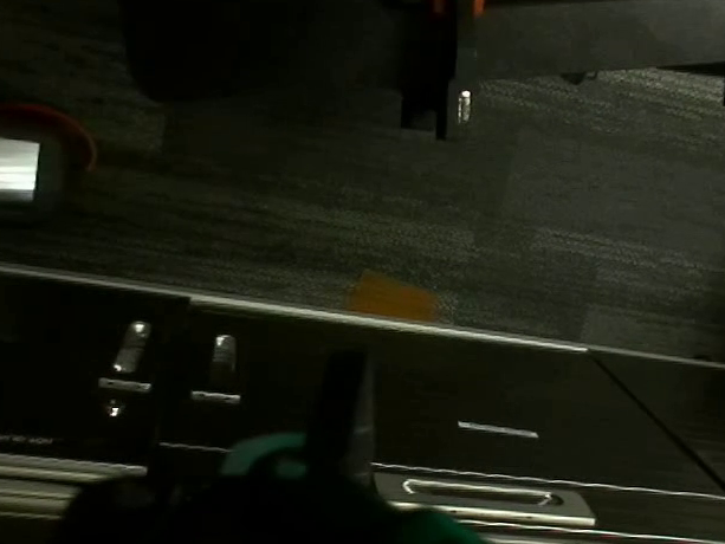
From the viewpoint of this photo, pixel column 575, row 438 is 0.976m away.
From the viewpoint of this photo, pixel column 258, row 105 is 1.334m away.
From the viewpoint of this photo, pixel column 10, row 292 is 1.070m away.
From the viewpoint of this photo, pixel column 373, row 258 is 1.419m away.
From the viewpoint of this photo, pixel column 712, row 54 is 0.513m away.
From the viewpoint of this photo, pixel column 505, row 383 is 1.098m away.
